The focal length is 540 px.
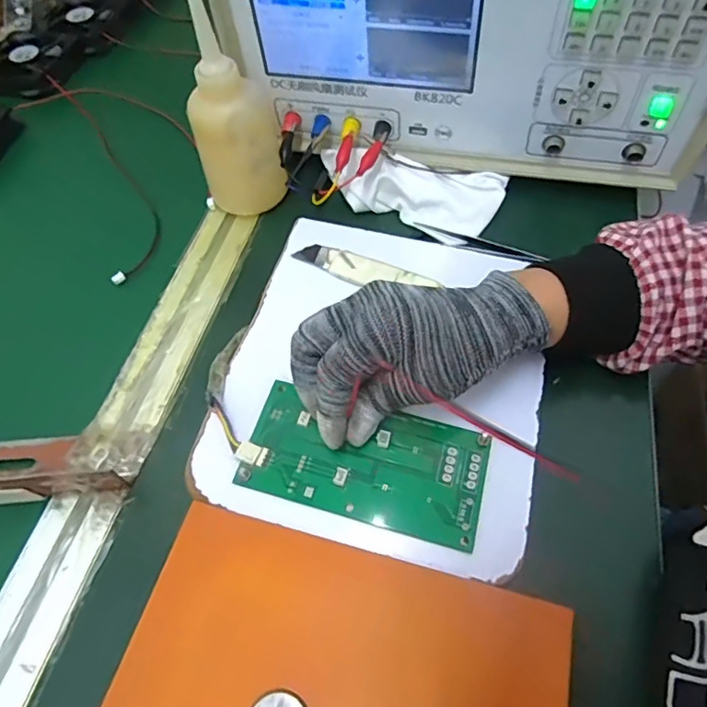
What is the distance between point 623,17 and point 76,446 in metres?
0.425

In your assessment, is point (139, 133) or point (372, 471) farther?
point (139, 133)

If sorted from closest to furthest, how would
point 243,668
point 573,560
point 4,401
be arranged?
1. point 243,668
2. point 573,560
3. point 4,401

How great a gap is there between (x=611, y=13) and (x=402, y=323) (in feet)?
0.771

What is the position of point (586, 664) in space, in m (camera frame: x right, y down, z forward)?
(0.122, 0.160, 0.296)

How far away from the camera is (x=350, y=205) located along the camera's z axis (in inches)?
16.84

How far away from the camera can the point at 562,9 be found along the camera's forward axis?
310 mm

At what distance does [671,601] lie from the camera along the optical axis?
270mm

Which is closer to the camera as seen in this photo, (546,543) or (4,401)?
(546,543)

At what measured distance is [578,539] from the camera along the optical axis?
0.328 m

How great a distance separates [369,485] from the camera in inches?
12.27

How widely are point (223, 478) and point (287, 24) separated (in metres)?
0.305

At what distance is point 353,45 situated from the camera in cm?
36.5

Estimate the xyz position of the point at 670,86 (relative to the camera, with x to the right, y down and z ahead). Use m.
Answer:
(0.212, -0.178, 0.335)

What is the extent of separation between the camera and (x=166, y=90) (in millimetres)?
611

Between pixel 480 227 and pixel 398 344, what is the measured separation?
18.0cm

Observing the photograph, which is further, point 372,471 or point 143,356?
point 143,356

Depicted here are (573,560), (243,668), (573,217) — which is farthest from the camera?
(573,217)

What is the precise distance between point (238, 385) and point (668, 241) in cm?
28.1

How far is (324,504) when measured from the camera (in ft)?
1.015

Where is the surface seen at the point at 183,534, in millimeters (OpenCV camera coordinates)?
(-89, 94, 306)

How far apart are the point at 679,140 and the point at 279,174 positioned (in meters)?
0.298

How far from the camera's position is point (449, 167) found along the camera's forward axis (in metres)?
0.425
